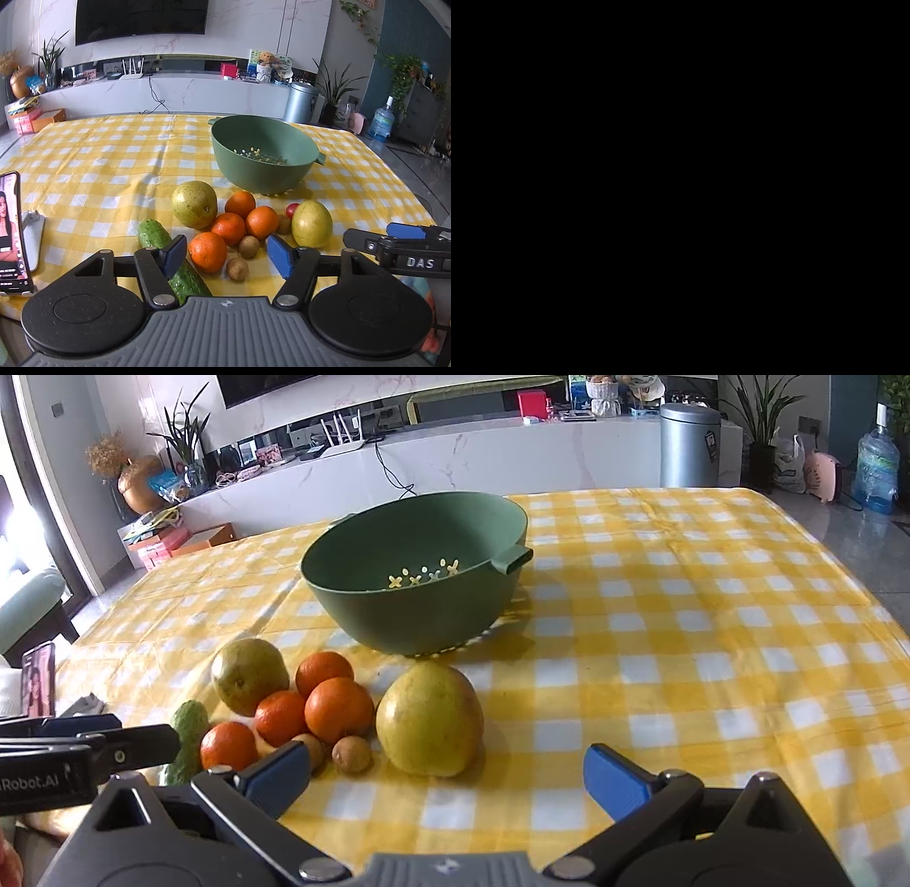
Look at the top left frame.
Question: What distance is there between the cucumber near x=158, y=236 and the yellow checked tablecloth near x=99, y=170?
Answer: Roughly 229 millimeters

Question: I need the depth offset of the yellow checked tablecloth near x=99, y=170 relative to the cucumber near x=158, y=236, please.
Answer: Roughly 126 millimeters

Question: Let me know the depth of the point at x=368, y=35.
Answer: Roughly 1473 millimeters

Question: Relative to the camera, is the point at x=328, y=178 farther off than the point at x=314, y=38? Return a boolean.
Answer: False

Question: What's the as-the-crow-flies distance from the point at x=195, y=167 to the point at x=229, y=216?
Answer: Roughly 162 millimeters

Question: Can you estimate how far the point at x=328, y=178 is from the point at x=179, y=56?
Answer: Roughly 1772 millimeters

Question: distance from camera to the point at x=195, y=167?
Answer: Roughly 392 millimeters

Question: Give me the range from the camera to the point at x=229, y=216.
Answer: Roughly 262 millimeters

